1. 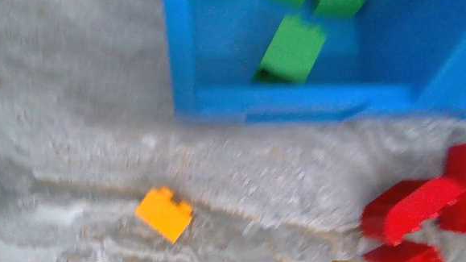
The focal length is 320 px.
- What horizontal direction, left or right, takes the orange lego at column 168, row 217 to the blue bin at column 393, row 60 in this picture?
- Right.
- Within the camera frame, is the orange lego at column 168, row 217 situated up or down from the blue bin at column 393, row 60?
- Down.
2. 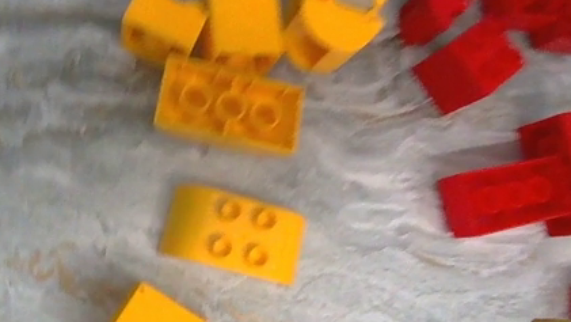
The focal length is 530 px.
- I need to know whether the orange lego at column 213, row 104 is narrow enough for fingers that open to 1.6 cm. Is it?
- No.
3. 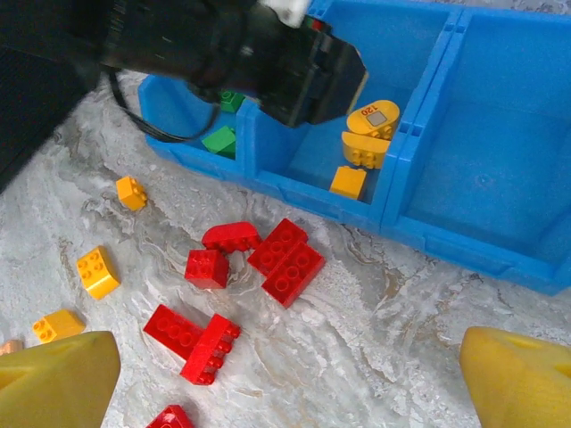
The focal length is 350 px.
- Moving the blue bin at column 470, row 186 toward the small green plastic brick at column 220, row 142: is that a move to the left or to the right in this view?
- Left.
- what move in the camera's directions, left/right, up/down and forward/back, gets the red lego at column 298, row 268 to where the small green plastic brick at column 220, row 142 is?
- 9.5 cm to the left, 14.6 cm up, 7.9 cm forward.
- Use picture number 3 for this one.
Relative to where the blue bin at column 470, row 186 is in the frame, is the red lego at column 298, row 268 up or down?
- Down.
